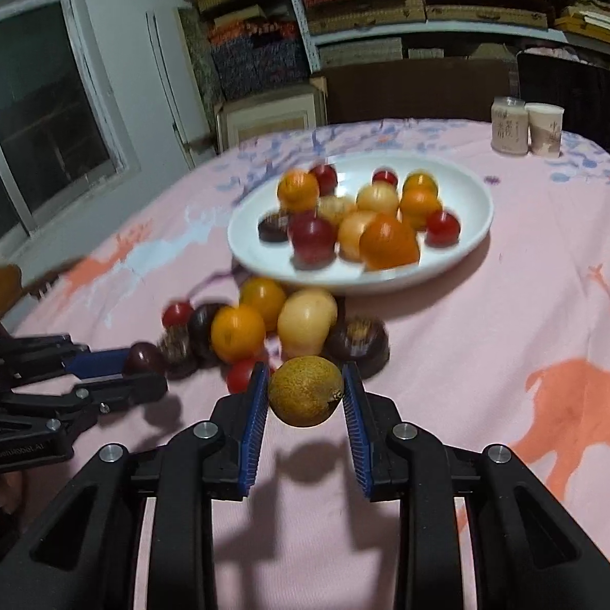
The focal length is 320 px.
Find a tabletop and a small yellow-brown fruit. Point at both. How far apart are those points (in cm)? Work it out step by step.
Tabletop: at (537, 311), depth ≈ 17.8 cm
Small yellow-brown fruit: at (305, 390), depth ≈ 10.7 cm
Difference across the image ≈ 16.1 cm
Depth difference = 17.8 - 10.7 = 7.1 cm
Distance = √(difference across the image² + depth difference²) = √(16.1² + 7.1²) = 17.6 cm
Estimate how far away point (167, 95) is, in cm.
127.9
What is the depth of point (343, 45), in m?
1.123
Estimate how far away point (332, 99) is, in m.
1.268
